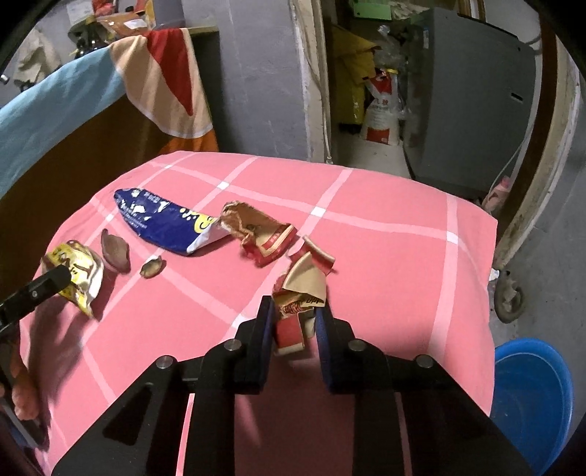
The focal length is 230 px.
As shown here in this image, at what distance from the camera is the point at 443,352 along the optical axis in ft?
0.268

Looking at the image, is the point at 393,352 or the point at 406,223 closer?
the point at 393,352

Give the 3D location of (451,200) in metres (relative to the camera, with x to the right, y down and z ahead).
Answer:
(0.136, -0.037, 0.153)

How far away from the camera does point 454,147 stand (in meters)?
0.670

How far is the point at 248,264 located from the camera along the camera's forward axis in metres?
0.155

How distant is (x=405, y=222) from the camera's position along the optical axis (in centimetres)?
14.9

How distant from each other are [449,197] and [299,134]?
495mm

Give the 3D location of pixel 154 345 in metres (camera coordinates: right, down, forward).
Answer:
(-0.088, 0.066, 0.116)

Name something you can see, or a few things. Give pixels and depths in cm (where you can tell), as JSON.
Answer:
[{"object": "blue basin", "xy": [530, 399]}, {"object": "grey cabinet", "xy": [472, 95]}, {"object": "striped towel", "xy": [164, 73], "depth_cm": 29.1}, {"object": "pink checked cloth", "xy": [385, 234], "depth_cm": 14.7}]

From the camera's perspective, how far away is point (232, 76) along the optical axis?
0.465m

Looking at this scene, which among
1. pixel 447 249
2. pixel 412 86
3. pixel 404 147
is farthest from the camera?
pixel 404 147

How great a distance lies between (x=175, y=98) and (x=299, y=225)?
0.413 meters

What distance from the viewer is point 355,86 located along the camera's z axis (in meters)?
1.090

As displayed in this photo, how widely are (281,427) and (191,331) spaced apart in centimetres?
7.9

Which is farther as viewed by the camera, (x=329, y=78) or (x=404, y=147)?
(x=404, y=147)

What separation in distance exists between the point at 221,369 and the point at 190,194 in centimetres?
19.5

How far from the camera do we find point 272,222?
0.144m

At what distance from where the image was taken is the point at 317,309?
10.1 cm
